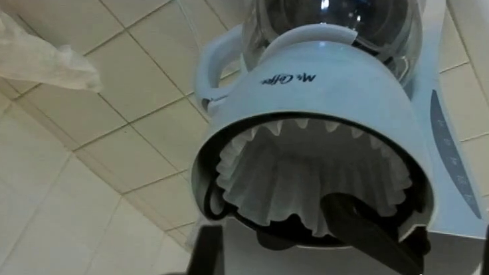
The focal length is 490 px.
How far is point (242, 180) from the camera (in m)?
0.332
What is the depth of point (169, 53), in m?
0.598
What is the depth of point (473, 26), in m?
0.507
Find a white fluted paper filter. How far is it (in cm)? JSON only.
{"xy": [296, 160], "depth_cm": 36.3}
